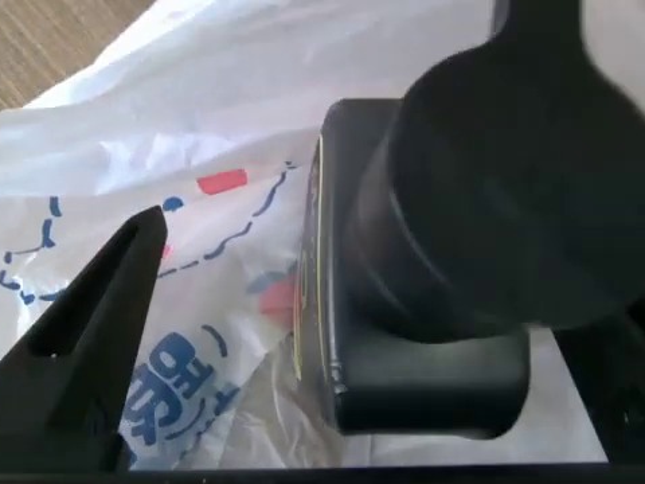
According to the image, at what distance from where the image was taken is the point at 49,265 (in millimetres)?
152

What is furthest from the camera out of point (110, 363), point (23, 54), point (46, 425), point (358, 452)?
point (23, 54)

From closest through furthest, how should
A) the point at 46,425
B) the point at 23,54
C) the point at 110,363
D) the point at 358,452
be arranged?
1. the point at 46,425
2. the point at 110,363
3. the point at 358,452
4. the point at 23,54

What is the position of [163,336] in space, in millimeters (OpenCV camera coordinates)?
(-54, 32, 148)

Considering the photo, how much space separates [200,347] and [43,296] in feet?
0.189

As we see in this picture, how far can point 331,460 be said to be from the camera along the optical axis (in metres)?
0.144

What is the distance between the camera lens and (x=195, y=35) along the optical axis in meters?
0.183

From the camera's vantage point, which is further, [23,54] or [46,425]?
[23,54]

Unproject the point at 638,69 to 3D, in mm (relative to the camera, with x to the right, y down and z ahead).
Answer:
(151, -83, 215)

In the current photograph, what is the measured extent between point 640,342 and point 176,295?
0.129 meters

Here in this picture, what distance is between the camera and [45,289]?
5.85 inches

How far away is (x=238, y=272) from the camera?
0.516 ft

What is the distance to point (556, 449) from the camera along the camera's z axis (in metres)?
0.140

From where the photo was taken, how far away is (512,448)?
0.142 meters

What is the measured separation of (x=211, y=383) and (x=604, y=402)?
113 mm

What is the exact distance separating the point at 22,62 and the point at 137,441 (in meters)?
0.162

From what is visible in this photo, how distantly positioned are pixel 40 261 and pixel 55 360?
0.101m

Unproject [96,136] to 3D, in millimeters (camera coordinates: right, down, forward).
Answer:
(-90, -42, 170)

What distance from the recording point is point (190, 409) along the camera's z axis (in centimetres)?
14.7

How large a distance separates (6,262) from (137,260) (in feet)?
0.305

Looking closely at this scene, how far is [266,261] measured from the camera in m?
0.159

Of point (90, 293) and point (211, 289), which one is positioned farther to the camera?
point (211, 289)

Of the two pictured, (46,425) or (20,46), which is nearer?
(46,425)
